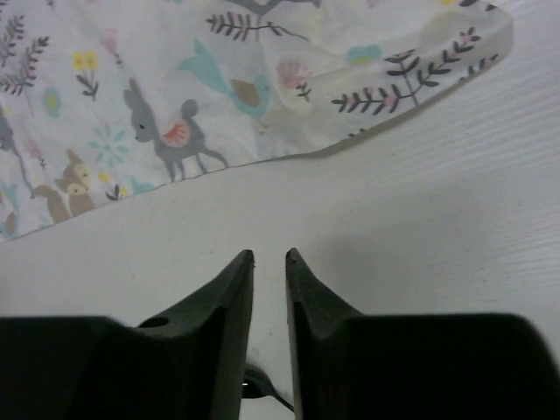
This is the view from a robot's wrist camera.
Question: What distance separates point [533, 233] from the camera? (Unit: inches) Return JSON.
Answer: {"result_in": 7.8}

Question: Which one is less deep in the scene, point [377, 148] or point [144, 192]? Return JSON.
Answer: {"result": "point [377, 148]"}

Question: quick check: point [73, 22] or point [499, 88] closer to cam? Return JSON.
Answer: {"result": "point [499, 88]"}

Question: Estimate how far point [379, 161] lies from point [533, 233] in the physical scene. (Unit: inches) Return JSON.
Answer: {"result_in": 3.8}

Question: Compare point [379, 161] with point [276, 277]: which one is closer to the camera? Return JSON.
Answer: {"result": "point [379, 161]"}

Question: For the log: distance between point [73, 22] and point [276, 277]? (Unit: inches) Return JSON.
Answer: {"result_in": 10.3}

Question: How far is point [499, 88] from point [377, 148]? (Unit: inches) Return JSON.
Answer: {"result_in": 2.8}

